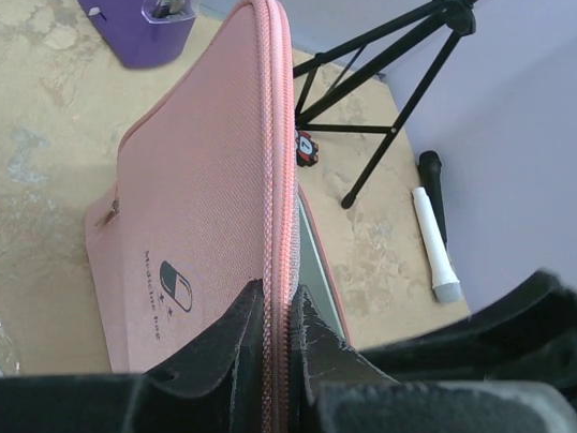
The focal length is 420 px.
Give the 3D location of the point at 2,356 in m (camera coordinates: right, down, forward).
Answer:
(-0.219, 0.107, 0.322)

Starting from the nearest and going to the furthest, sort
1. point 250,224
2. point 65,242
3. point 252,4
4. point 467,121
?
point 250,224 → point 252,4 → point 65,242 → point 467,121

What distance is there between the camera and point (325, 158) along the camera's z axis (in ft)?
2.298

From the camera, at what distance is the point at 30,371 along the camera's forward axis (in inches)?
12.99

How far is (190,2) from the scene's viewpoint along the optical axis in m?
0.493

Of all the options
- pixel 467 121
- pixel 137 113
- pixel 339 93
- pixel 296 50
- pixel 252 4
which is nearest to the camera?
pixel 252 4

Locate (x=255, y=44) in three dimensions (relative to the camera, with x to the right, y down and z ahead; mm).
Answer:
(-13, -66, 161)

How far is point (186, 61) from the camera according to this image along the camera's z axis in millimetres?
568

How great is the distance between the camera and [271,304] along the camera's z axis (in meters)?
0.117

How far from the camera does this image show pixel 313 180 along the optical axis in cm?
65.8

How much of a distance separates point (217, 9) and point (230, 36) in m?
0.558

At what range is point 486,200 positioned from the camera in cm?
83.7

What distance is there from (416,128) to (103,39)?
26.93 inches

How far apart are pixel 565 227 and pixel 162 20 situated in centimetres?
73.7

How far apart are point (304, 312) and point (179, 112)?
139 millimetres

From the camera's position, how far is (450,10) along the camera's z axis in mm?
453

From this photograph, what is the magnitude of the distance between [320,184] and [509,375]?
0.486 metres

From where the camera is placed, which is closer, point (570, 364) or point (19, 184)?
point (570, 364)

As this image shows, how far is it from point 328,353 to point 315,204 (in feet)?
1.833

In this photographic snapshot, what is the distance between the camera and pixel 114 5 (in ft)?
1.530

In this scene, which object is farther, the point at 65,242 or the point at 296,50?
the point at 296,50

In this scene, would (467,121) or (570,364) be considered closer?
(570,364)

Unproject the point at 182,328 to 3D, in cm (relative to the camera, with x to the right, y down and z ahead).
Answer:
(-4.8, 5.1, 19.1)
